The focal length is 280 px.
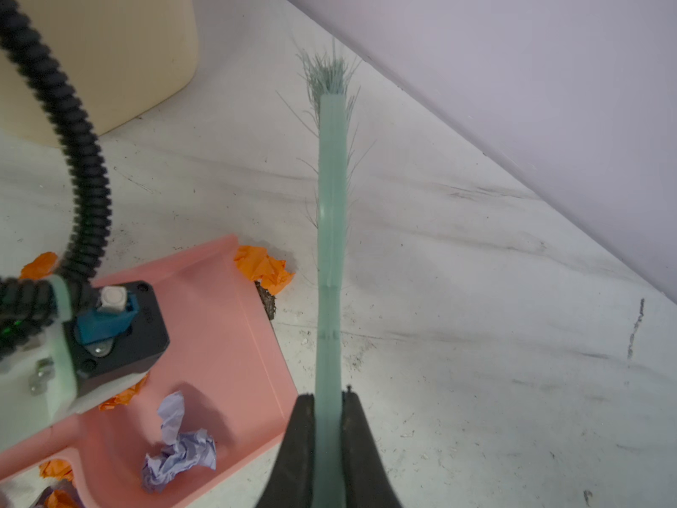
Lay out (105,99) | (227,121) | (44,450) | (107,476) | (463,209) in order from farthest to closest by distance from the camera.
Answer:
(463,209) > (227,121) > (105,99) > (107,476) > (44,450)

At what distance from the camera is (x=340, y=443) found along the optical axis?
0.078 m

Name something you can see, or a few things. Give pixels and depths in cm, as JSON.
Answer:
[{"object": "green brush", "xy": [331, 198], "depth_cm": 9.3}]

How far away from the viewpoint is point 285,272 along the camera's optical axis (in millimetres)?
236

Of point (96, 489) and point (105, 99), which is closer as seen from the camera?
point (96, 489)

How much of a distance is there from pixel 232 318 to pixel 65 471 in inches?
4.91

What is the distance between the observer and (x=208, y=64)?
11.17 inches

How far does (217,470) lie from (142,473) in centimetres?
4.6

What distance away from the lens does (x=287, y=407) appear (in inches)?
8.43

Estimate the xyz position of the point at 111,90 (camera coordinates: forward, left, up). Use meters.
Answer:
(0.213, 0.180, 0.121)

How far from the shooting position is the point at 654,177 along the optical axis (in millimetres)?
285

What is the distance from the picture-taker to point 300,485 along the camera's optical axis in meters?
0.062

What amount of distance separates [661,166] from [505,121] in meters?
0.136

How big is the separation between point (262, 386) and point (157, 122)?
23.9 centimetres

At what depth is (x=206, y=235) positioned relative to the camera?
0.235 meters

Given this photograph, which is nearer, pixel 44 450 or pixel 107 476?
pixel 44 450

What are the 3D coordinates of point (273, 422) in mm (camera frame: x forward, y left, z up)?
(209, 48, -115)

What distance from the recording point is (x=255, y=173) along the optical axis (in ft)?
0.858
